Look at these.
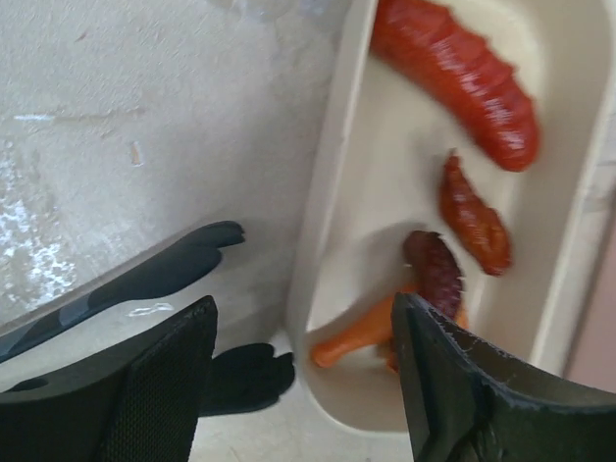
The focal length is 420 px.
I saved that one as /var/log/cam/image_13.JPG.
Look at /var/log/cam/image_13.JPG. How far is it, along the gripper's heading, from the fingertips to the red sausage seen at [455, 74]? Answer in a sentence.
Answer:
Counting only the direction the gripper points, the red sausage seen at [455, 74] is ahead of the jaw tips by 68mm.
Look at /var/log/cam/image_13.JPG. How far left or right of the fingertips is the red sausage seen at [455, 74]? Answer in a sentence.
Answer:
For the fingers to line up with the red sausage seen at [455, 74], the hand should shift 54mm right.
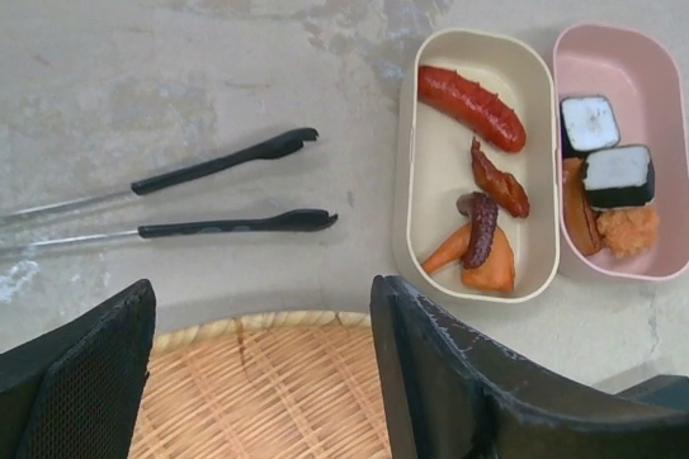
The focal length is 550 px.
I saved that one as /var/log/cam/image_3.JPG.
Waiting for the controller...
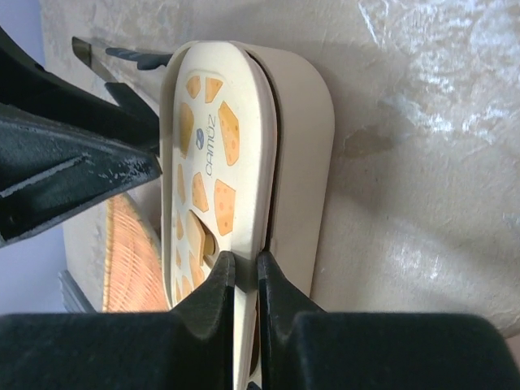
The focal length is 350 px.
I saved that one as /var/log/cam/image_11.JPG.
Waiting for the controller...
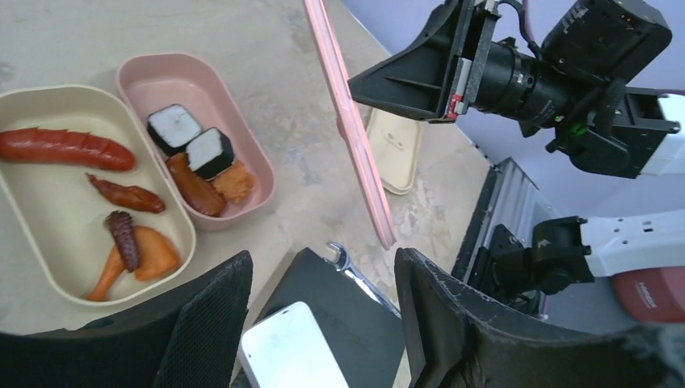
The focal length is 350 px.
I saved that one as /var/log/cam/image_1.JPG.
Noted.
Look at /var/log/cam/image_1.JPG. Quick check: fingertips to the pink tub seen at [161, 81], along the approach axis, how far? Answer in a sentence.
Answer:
The along-axis distance from the fingertips to the pink tub seen at [161, 81] works out to 267mm.
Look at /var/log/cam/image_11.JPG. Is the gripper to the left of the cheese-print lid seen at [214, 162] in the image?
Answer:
no
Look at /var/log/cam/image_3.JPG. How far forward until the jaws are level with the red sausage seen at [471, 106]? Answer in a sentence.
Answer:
Ignoring sideways offset, the red sausage seen at [471, 106] is ahead of the fingertips along the gripper's pointing direction by 222mm.
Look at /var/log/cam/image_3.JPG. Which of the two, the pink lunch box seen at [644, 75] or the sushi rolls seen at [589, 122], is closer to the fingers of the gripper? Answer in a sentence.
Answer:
If you compare the pink lunch box seen at [644, 75] and the sushi rolls seen at [589, 122], the one nearest the gripper jaws is the sushi rolls.
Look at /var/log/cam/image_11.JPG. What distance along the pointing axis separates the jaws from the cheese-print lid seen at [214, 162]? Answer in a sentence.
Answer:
In the gripper's forward direction, the gap from the tips to the cheese-print lid seen at [214, 162] measures 35mm.
